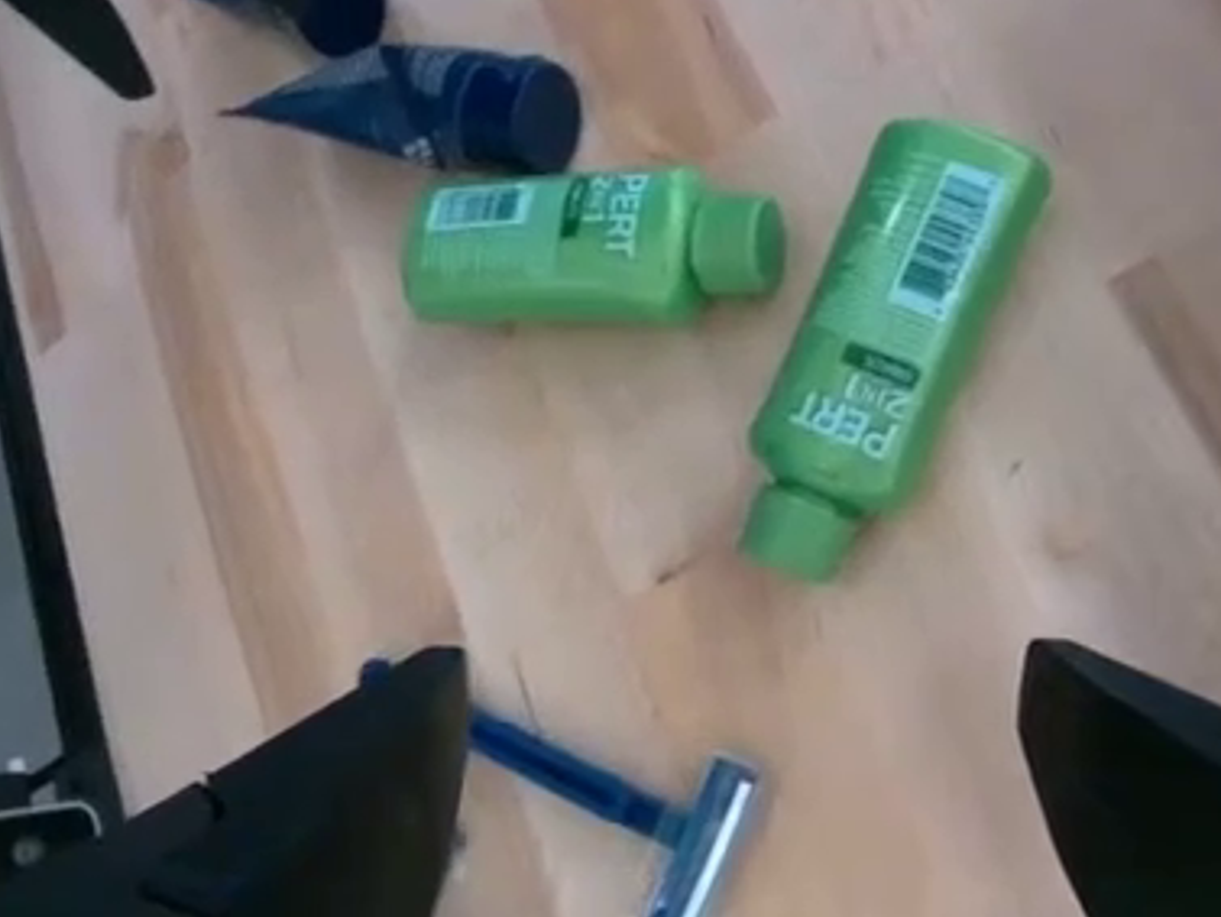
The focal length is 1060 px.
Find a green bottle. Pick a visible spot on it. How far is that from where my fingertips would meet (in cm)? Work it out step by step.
Where the fingertips would meet: at (771, 704), depth ≈ 10.9 cm
Green bottle: at (950, 192), depth ≈ 21.2 cm
Ahead = object depth - fingertip depth = 21.2 - 10.9 = 10.3 cm
Right of the fingertips ≈ 4.6 cm
Down from the fingertips ≈ -8.5 cm
Distance = √(ahead² + right² + down²) = √(10.3² + 4.6² + (-8.5)²) = 14.1 cm
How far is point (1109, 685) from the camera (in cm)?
9.4
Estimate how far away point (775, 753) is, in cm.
24.1
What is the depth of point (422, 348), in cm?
30.0
